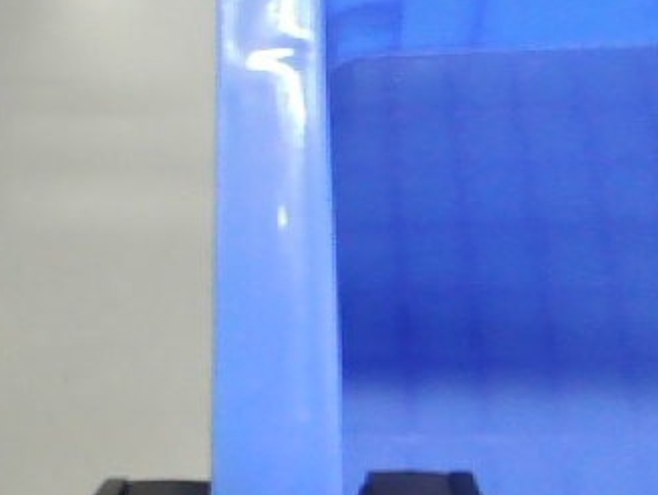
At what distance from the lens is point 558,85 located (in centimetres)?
31.6

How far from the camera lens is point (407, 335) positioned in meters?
0.314

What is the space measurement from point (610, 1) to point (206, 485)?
0.243 m

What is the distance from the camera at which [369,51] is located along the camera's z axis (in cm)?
38.5

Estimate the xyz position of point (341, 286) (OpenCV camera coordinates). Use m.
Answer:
(0.003, 0.011, 0.290)

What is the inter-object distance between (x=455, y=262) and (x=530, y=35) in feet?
0.245

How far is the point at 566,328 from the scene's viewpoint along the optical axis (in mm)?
285

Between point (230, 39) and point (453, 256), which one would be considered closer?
point (230, 39)

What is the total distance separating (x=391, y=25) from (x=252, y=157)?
261mm

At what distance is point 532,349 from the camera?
281 millimetres

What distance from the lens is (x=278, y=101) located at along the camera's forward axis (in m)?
0.113

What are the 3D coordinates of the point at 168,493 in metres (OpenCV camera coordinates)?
(-0.017, 0.027, 0.107)

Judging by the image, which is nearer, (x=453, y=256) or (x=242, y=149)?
(x=242, y=149)

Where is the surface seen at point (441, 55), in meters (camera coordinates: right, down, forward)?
(0.037, -0.064, 0.335)

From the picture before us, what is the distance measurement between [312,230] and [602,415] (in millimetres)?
194

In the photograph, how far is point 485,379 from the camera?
282 millimetres

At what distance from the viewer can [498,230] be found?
30.6 centimetres

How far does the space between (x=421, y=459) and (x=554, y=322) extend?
0.054 metres

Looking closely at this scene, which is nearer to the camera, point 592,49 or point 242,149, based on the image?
point 242,149

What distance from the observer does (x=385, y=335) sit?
0.314 meters
